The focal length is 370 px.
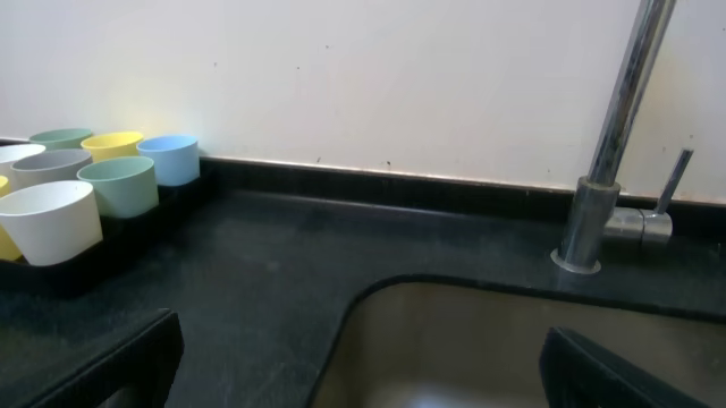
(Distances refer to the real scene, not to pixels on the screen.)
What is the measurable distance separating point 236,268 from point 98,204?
0.166 metres

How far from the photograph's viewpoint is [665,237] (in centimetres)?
34.9

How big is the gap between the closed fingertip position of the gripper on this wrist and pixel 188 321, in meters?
0.283

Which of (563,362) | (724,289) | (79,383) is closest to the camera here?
(79,383)

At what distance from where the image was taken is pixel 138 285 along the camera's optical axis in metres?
0.371

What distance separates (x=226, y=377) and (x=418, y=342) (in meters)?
0.186

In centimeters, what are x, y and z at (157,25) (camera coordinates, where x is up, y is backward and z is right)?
(24.3, -49.1, -27.2)

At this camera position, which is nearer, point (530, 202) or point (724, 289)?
point (724, 289)

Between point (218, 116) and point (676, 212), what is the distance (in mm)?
594

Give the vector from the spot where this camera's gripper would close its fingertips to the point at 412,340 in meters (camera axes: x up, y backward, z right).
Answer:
(-0.099, -0.274, 0.051)

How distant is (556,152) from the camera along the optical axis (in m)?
0.444

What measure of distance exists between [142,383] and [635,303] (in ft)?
1.314

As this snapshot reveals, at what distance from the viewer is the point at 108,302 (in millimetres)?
350

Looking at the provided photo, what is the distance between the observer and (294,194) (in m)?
0.538

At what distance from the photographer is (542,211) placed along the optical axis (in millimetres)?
462

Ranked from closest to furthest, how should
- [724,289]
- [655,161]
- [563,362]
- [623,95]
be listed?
[563,362], [623,95], [724,289], [655,161]

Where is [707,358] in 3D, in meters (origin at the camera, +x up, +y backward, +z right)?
(-0.138, -0.338, 0.316)

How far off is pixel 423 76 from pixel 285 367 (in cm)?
34.8

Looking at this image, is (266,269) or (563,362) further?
(266,269)

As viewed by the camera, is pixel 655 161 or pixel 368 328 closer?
pixel 368 328

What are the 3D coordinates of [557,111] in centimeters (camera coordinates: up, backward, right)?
(11.1, -42.5, 22.6)

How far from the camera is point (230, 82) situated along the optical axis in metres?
0.502

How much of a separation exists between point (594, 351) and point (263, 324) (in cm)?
28.7

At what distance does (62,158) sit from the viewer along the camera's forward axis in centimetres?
46.4

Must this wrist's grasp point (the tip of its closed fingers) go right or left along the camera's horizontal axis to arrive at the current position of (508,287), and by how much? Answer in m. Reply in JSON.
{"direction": "right", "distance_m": 0.143}

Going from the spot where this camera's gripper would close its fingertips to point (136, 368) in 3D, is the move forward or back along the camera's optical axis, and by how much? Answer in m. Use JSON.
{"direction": "back", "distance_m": 0.018}

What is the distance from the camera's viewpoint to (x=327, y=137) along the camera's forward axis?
0.505m
